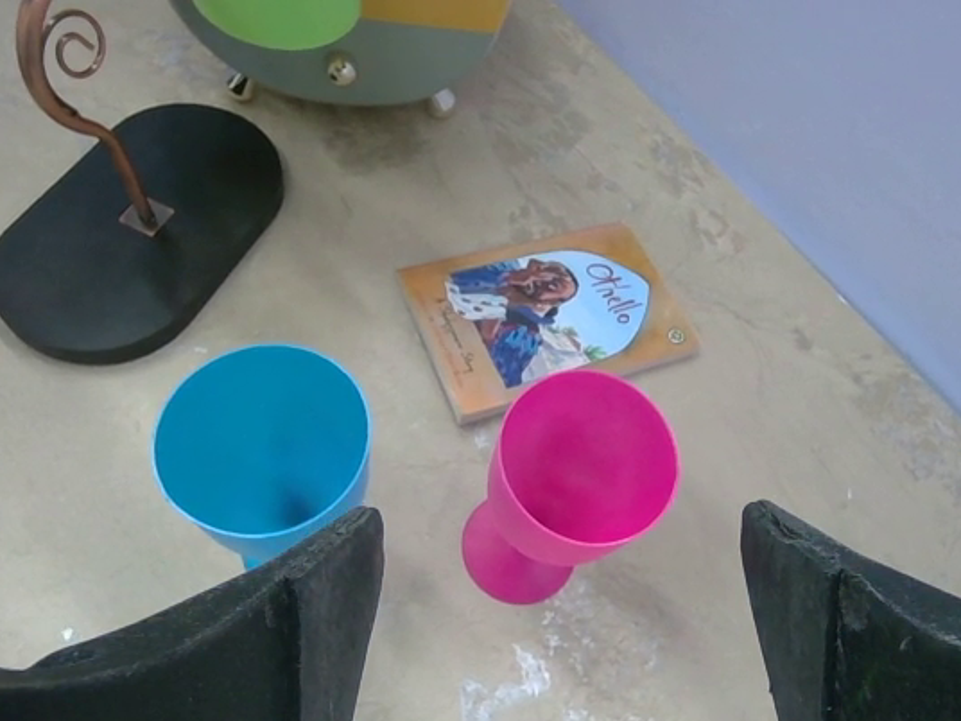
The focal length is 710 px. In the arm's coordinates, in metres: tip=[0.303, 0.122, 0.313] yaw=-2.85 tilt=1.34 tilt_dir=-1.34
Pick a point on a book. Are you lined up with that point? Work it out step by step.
Book: at (510, 314)
Where the gripper would land if lowered vertically: (436, 676)
Gap right in the picture: about 0.035 m
Gap up in the picture: about 0.253 m
Picture right, in the arm's axes = (cos(yaw), sin(yaw)) = (cos(-2.85), sin(-2.85)) = (-0.958, -0.287)
Picture up, in the arm's axes = (-sin(yaw), cos(yaw)) = (0.287, -0.958)
Move = gap right * picture right + gap up * picture up = 0.035 * (-0.958, -0.287) + 0.253 * (0.287, -0.958) = (0.039, -0.252) m
New position = tip + move = (0.303, 0.122) + (0.039, -0.252) = (0.342, -0.130) m
Length of the move = sqrt(0.039^2 + (-0.252)^2) = 0.255 m
Lined up (within 0.02 m)? 0.255 >= 0.02, so no
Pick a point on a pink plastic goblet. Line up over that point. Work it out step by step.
Pink plastic goblet: at (587, 458)
Where the gripper would land if lowered vertically: (436, 676)
Gap right in the picture: about 0.064 m
Gap up in the picture: about 0.101 m
Picture right, in the arm's axes = (cos(yaw), sin(yaw)) = (cos(-2.85), sin(-2.85)) = (-0.958, -0.287)
Picture up, in the arm's axes = (-sin(yaw), cos(yaw)) = (0.287, -0.958)
Move = gap right * picture right + gap up * picture up = 0.064 * (-0.958, -0.287) + 0.101 * (0.287, -0.958) = (-0.032, -0.115) m
New position = tip + move = (0.303, 0.122) + (-0.032, -0.115) = (0.271, 0.007) m
Length of the move = sqrt((-0.032)^2 + (-0.115)^2) = 0.119 m
Lined up before moving (within 0.02 m)? 0.119 >= 0.02, so no
